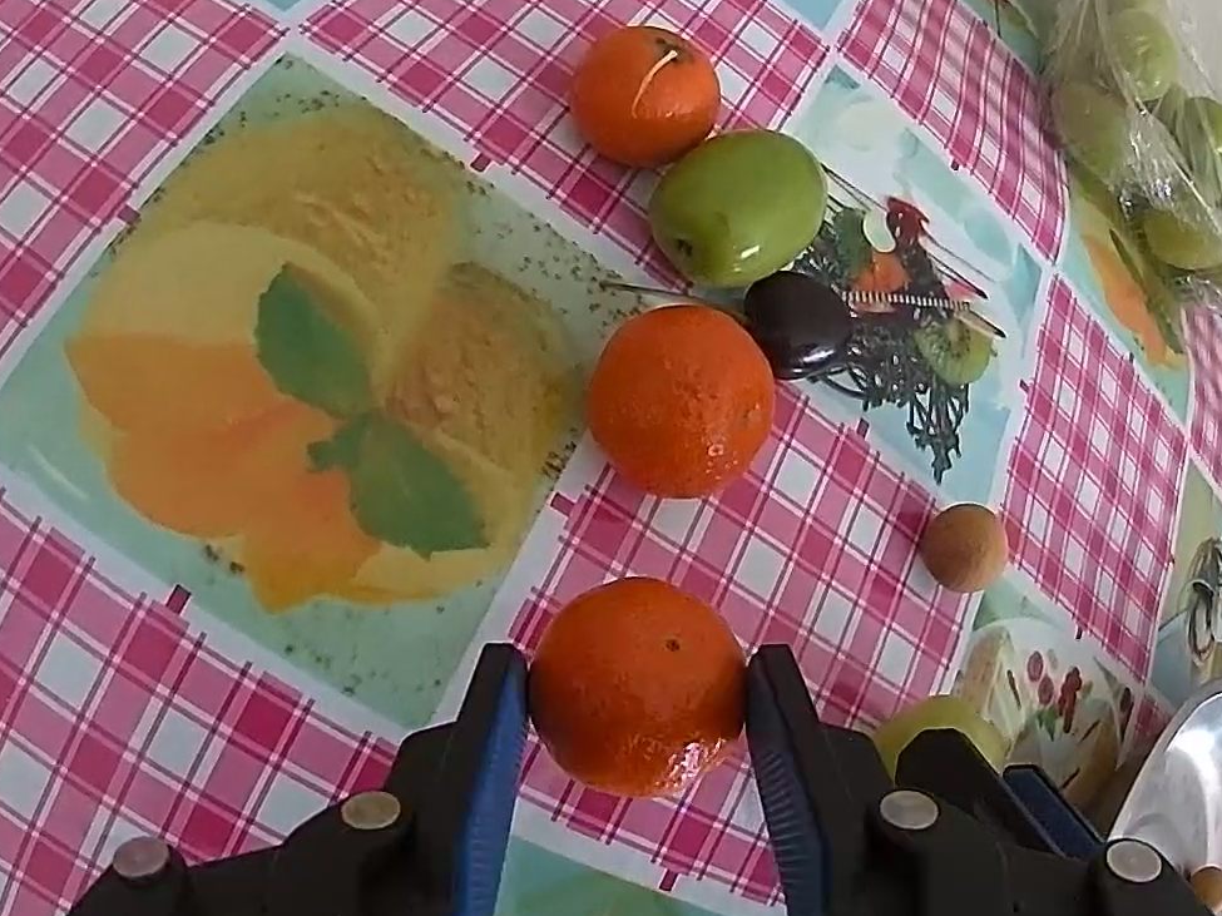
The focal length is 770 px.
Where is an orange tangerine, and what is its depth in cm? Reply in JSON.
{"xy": [637, 688], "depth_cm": 11.4}
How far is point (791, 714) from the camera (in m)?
0.100
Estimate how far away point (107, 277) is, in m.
0.132
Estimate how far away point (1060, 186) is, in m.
0.290
